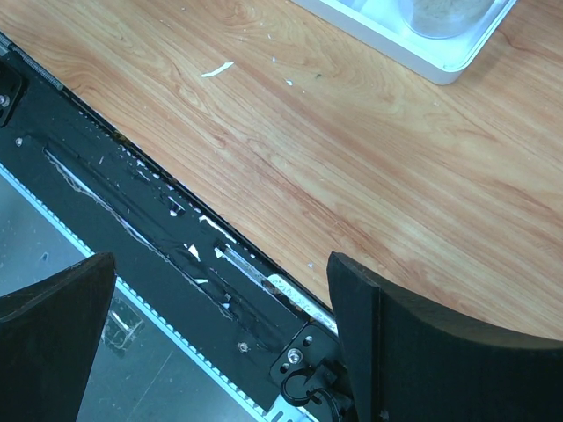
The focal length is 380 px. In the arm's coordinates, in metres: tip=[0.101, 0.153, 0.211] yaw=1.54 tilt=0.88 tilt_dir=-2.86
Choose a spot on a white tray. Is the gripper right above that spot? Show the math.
White tray: at (369, 24)
Spot straight below the gripper: (307, 223)
Error right in the image: about 0.051 m
Error up in the image: about 0.149 m
Image right, in the arm's axes = (cos(yaw), sin(yaw)) = (cos(1.54), sin(1.54)) = (0.031, 1.000)
Image up, in the arm's axes = (-sin(yaw), cos(yaw)) = (-1.000, 0.031)
Move = error right * image right + error up * image up = 0.051 * (0.031, 1.000) + 0.149 * (-1.000, 0.031) = (-0.147, 0.056) m
Goal = tip + move = (0.101, 0.153) + (-0.147, 0.056) = (-0.046, 0.209) m
Distance to move = sqrt((-0.147)^2 + 0.056^2) = 0.157 m
Lined up (within 0.02 m)? 0.157 >= 0.02, so no
